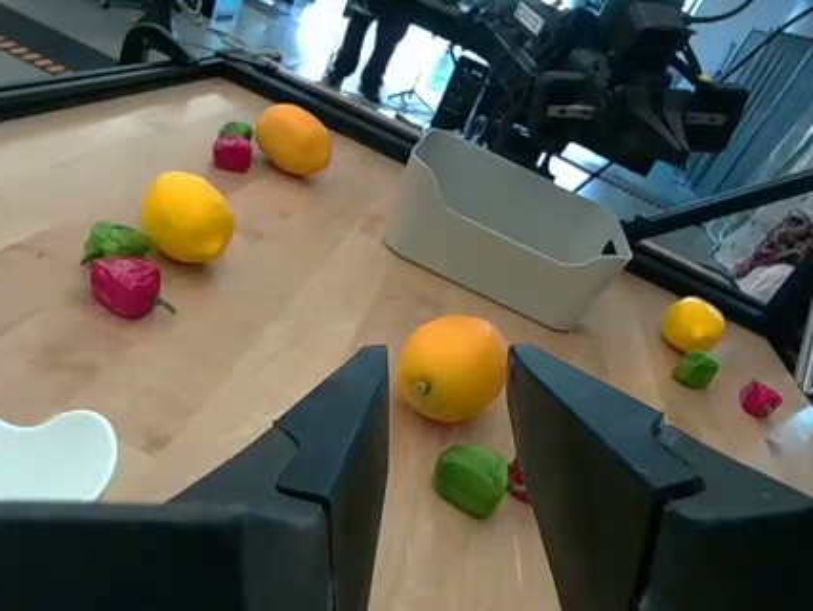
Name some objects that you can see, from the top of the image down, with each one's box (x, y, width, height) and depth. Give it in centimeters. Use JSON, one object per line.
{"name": "orange fruit", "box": [256, 103, 76, 73], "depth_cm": 53.8}
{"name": "red pepper", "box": [214, 136, 38, 36], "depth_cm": 51.6}
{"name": "orange fruit", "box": [141, 172, 94, 91], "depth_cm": 35.8}
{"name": "green pepper", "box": [82, 221, 71, 42], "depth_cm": 33.7}
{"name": "red pepper", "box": [90, 258, 86, 61], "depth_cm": 31.2}
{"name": "orange fruit", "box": [660, 298, 65, 53], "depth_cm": 55.3}
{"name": "orange fruit", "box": [397, 315, 111, 107], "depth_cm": 32.2}
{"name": "green pepper", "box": [674, 351, 45, 39], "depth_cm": 51.0}
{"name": "red pepper", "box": [739, 380, 43, 38], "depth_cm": 51.7}
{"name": "green pepper", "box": [433, 445, 75, 74], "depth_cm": 29.1}

